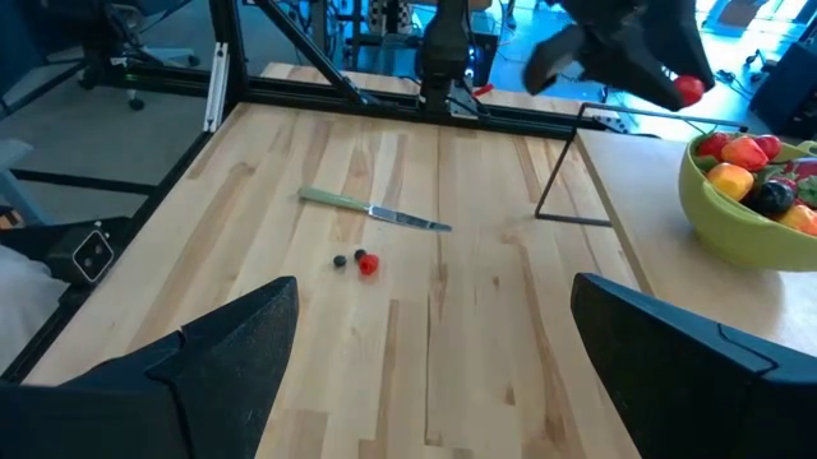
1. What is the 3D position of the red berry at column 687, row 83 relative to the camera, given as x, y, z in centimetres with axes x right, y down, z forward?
[21.1, -10.8, 30.8]
